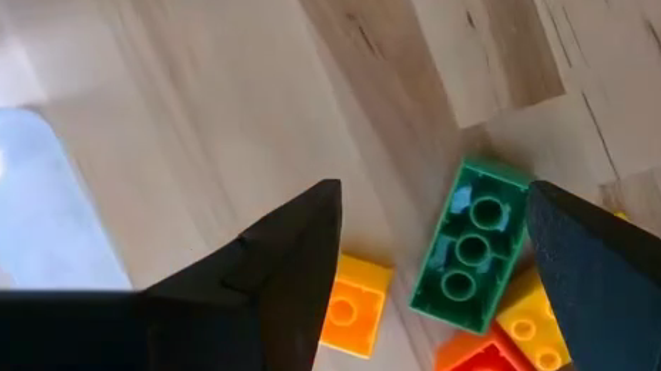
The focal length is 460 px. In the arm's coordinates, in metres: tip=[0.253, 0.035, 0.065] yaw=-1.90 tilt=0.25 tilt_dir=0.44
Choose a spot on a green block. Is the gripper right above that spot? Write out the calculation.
Green block: at (472, 247)
Going straight down, the gripper lands at: (462, 136)
Error right in the picture ≈ 0.005 m
Error up in the picture ≈ -0.039 m
Picture right, in the arm's axes = (cos(yaw), sin(yaw)) = (cos(-1.90), sin(-1.90)) = (-0.323, -0.946)
Picture up, in the arm's axes = (-sin(yaw), cos(yaw)) = (0.946, -0.323)
Move = error right × picture right + error up × picture up = 0.005 × (-0.323, -0.946) + (-0.039) × (0.946, -0.323) = (-0.039, 0.008) m
Target = tip + move = (0.253, 0.035) + (-0.039, 0.008) = (0.214, 0.043) m
Distance to move = √((-0.039)² + 0.008²) = 0.040 m
Lined up (within 0.02 m)? 0.040 ≥ 0.02, so no
